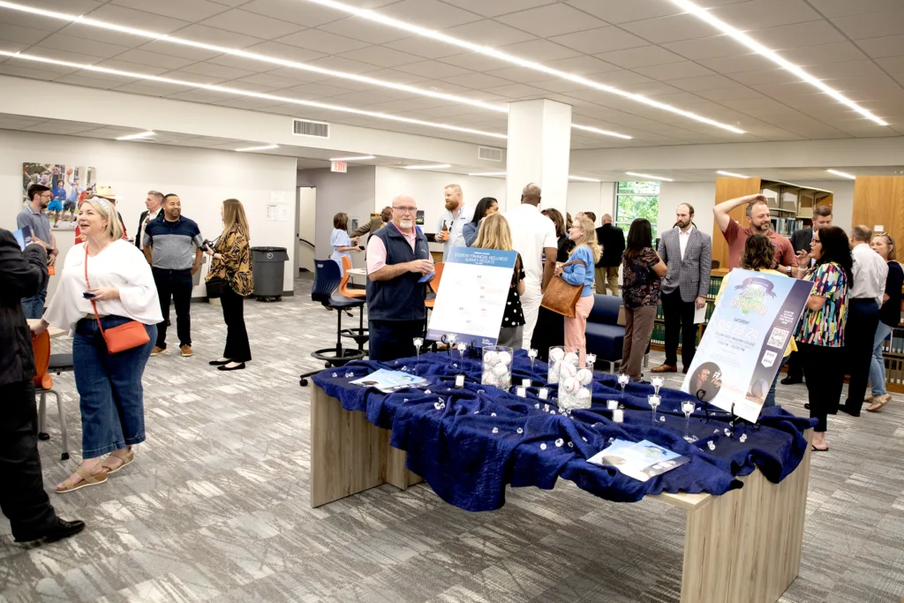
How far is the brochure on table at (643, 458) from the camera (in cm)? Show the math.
Edge pixels: (587, 461), (687, 458)
Physical size ~ 34.2 cm
Size in pixels = sqrt((687 - 587)**2 + (461 - 458)**2) = 100 px
Focal length ~ 690 px
Depth = focal length * physical size / size in pixels = 690 * 34.2 / 100 = 236.0 cm
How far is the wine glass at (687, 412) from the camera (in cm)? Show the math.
Edge pixels: (688, 401), (690, 442)
Physical size ~ 15.7 cm
Size in pixels = sqrt((690 - 688)**2 + (442 - 401)**2) = 41 px
Depth = focal length * physical size / size in pixels = 690 * 15.7 / 41 = 264.2 cm
